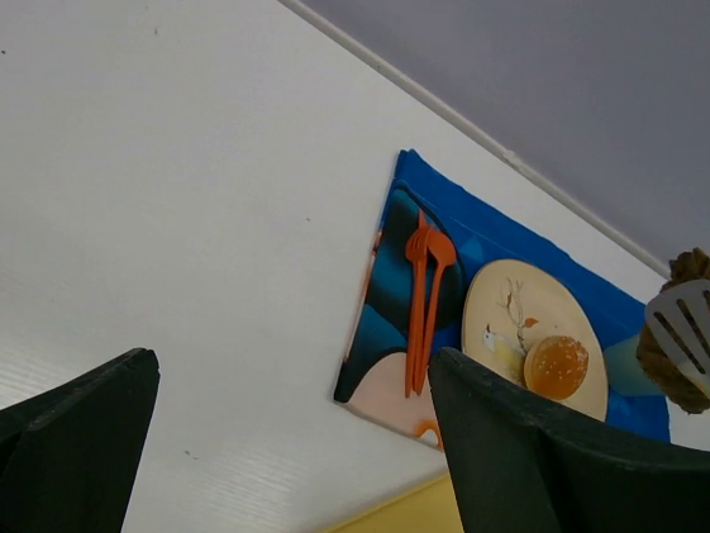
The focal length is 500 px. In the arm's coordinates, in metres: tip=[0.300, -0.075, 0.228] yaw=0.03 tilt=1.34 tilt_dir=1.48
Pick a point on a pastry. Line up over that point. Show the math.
Pastry: at (691, 267)
Where the gripper would land: (154, 448)
Offset right in the picture ≈ 0.262 m
Offset up in the picture ≈ 0.093 m
Picture right, in the arm's axes = (cos(yaw), sin(yaw)) = (cos(0.03), sin(0.03)) = (1.000, 0.030)
Picture up, in the arm's axes = (-sin(yaw), cos(yaw)) = (-0.030, 1.000)
Move = offset right × picture right + offset up × picture up = 0.262 × (1.000, 0.030) + 0.093 × (-0.030, 1.000) = (0.259, 0.101) m
New position = tip + move = (0.300, -0.075) + (0.259, 0.101) = (0.559, 0.026) m
Distance to move = √(0.259² + 0.101²) = 0.278 m
Lined up already (within 0.02 m)? 0.278 ≥ 0.02, so no
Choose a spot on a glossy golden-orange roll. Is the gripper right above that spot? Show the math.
Glossy golden-orange roll: at (556, 365)
Where the gripper would land: (154, 448)
Offset right in the picture ≈ 0.347 m
Offset up in the picture ≈ 0.089 m
Picture right, in the arm's axes = (cos(yaw), sin(yaw)) = (cos(0.03), sin(0.03)) = (1.000, 0.030)
Picture up, in the arm's axes = (-sin(yaw), cos(yaw)) = (-0.030, 1.000)
Move = offset right × picture right + offset up × picture up = 0.347 × (1.000, 0.030) + 0.089 × (-0.030, 1.000) = (0.344, 0.099) m
New position = tip + move = (0.300, -0.075) + (0.344, 0.099) = (0.644, 0.024) m
Distance to move = √(0.344² + 0.099²) = 0.358 m
Lined up (within 0.02 m)? 0.358 ≥ 0.02, so no
